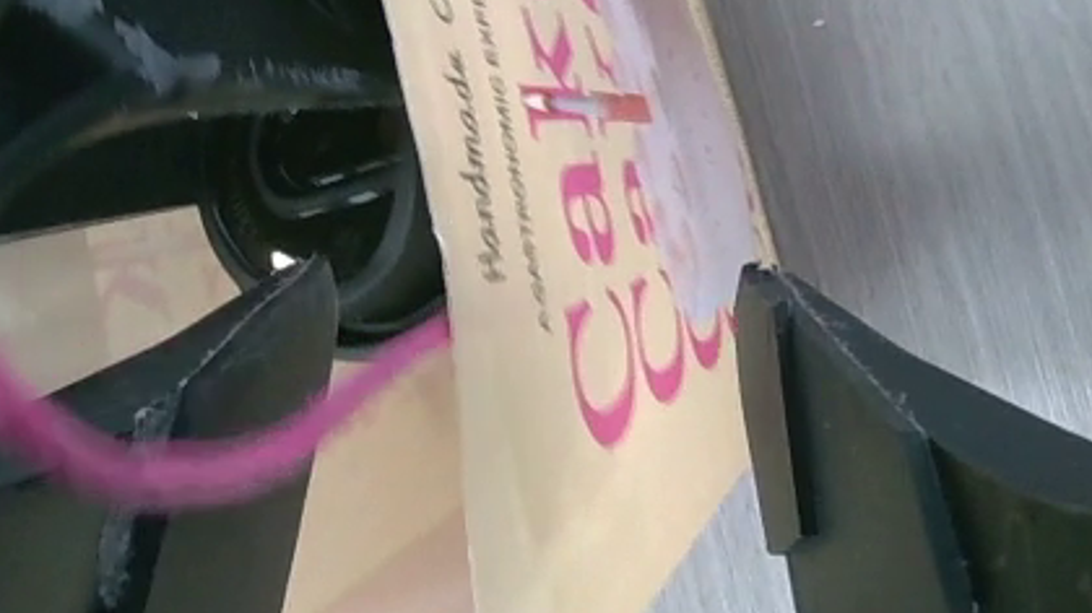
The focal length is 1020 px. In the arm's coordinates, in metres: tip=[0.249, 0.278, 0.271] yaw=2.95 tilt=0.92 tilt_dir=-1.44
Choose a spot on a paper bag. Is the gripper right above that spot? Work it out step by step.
Paper bag: at (542, 471)
Where the gripper would land: (809, 208)
Offset right in the picture: about -0.005 m
Offset up in the picture: about -0.031 m
Picture right, in the arm's axes = (cos(yaw), sin(yaw)) = (cos(2.95), sin(2.95)) = (-0.982, 0.190)
Picture up, in the arm's axes = (-sin(yaw), cos(yaw)) = (-0.190, -0.982)
Move = offset right * picture right + offset up * picture up = -0.005 * (-0.982, 0.190) + (-0.031) * (-0.190, -0.982) = (0.011, 0.029) m
Goal = tip + move = (0.249, 0.278) + (0.011, 0.029) = (0.260, 0.307) m
Length of the move = sqrt(0.011^2 + 0.029^2) = 0.031 m
Lined up (within 0.02 m)? 0.031 >= 0.02, so no
